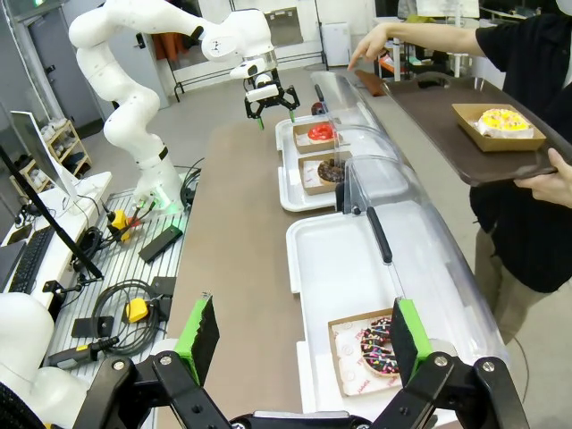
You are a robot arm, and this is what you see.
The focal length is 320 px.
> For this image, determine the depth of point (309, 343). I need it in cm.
50.2cm.
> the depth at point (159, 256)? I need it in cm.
94.8cm.
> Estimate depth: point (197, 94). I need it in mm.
4017mm.
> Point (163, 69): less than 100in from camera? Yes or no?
No.
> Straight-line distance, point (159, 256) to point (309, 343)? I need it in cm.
62.8cm.
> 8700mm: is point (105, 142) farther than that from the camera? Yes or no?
No.
